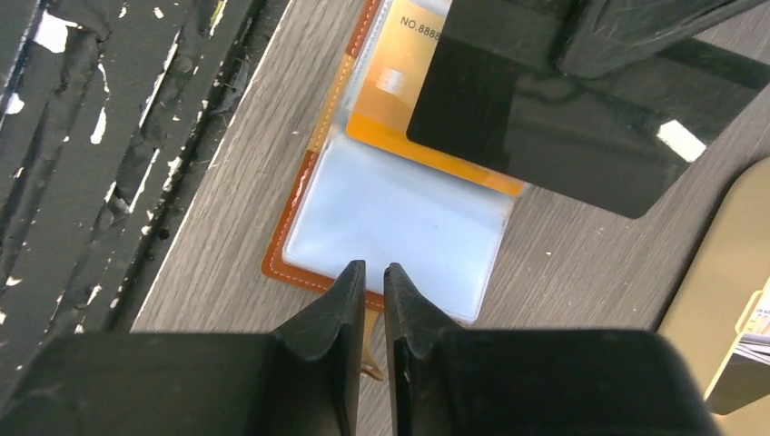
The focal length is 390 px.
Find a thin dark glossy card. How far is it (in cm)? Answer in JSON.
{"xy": [544, 119], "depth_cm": 11.7}
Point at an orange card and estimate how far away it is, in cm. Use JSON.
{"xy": [399, 100], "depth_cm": 15.3}
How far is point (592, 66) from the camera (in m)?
0.101
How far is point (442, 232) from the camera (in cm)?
17.6
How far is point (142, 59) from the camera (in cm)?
14.8
